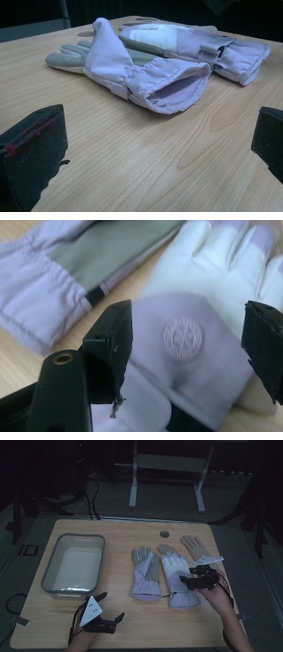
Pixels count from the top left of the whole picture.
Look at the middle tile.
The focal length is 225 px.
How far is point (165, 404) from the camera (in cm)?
14.6
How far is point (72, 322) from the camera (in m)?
0.188
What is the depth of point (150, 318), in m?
0.157
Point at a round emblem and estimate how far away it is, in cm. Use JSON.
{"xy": [183, 336], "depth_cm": 15.0}
